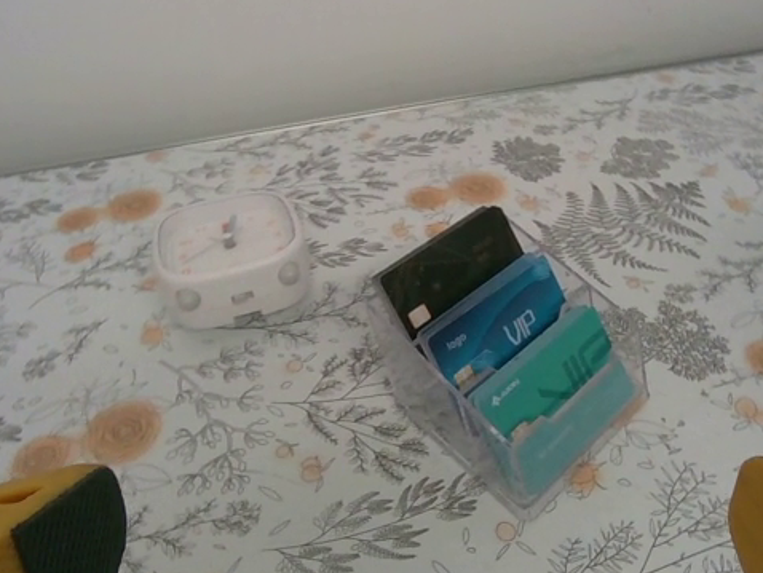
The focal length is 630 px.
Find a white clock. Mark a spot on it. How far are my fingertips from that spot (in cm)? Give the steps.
Where the fingertips would meet: pixel (424, 492), depth ≈ 9.3 cm
White clock: pixel (229, 257), depth ≈ 38.4 cm
Ahead = object depth - fingertip depth = 38.4 - 9.3 = 29.1 cm
Right of the fingertips ≈ -11.3 cm
Down from the fingertips ≈ -3.6 cm
Total distance = √(ahead² + right² + down²) = √(29.1² + (-11.3)² + (-3.6)²) = 31.4 cm
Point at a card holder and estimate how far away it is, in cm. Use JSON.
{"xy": [522, 466], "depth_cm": 28.5}
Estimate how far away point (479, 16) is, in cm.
60.1
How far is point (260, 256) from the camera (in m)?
0.38
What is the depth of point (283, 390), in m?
0.35
